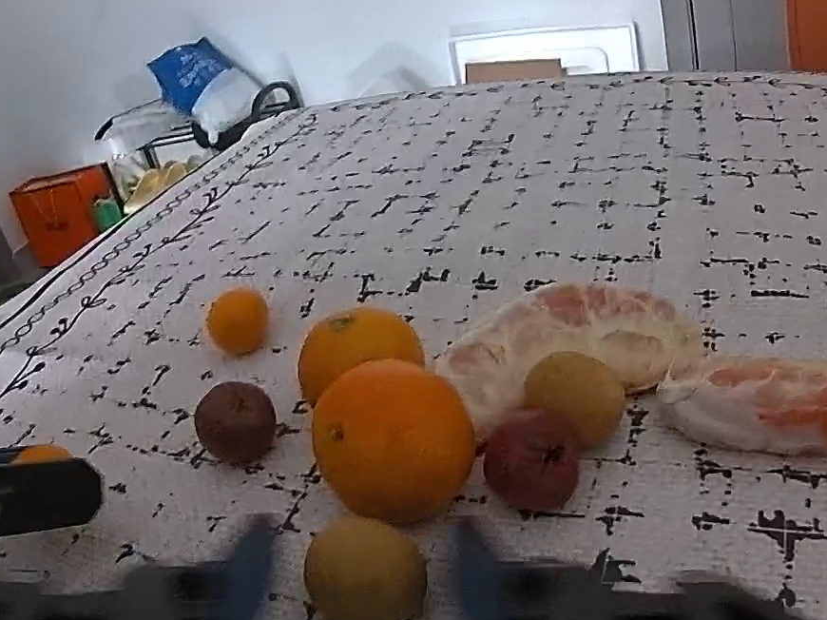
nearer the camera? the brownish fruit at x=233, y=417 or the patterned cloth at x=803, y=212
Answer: brownish fruit
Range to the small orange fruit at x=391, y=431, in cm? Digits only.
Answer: 16.9
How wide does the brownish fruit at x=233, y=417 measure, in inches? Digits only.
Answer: 1.0
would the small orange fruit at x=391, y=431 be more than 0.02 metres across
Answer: yes
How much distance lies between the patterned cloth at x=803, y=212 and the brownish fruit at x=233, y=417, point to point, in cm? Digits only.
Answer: 24.0
